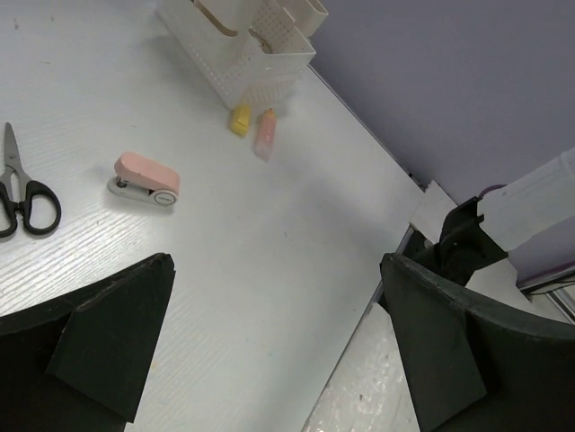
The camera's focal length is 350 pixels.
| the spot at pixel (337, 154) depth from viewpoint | 600 mm |
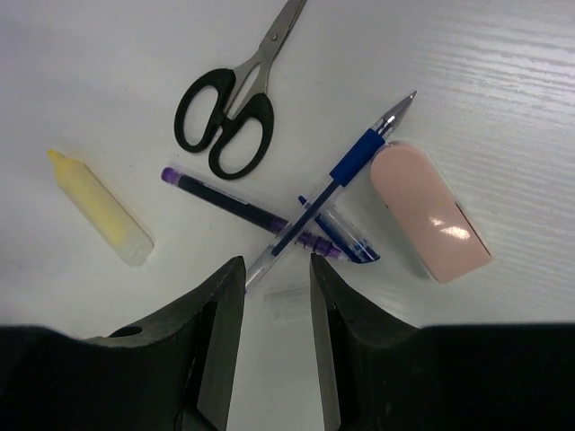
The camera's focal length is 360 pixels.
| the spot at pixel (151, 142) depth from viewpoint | 219 mm |
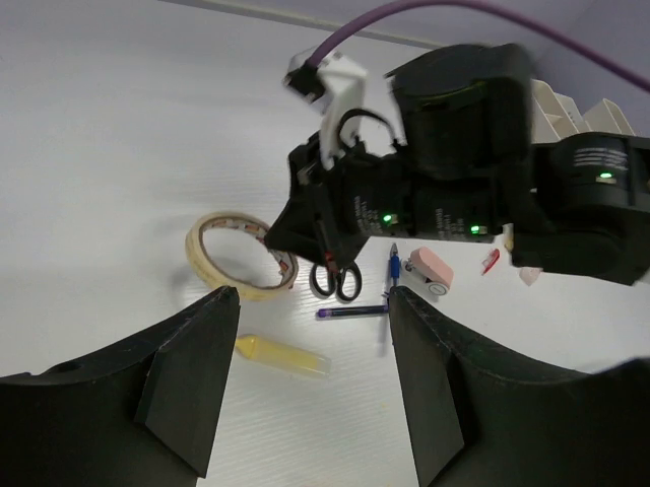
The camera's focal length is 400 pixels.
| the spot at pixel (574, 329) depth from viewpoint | 556 mm |
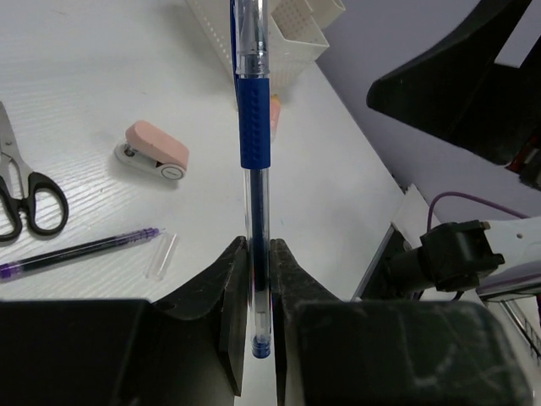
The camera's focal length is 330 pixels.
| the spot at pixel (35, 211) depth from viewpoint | 239 mm |
